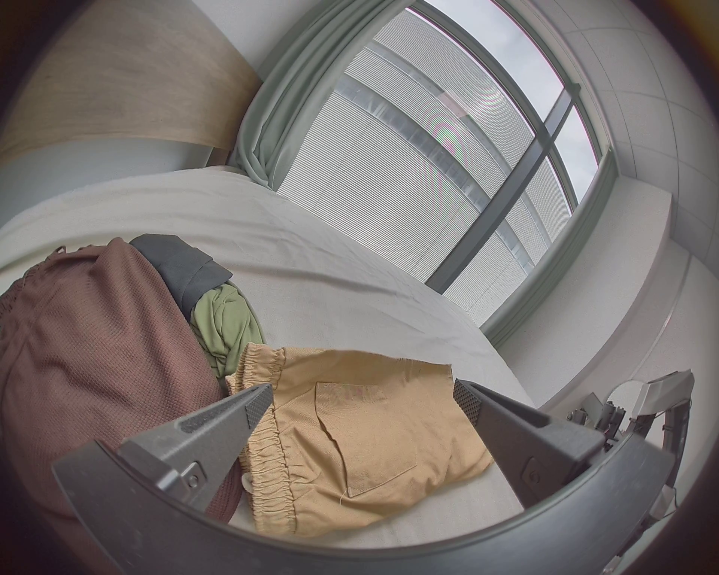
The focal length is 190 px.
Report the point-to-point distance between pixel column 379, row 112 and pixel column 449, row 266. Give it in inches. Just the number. 45.0
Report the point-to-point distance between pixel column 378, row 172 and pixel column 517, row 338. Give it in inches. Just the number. 80.0
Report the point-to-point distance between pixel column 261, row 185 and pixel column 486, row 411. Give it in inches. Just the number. 44.3
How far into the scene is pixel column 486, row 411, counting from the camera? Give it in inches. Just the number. 2.4
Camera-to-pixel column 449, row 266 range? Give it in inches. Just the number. 55.3
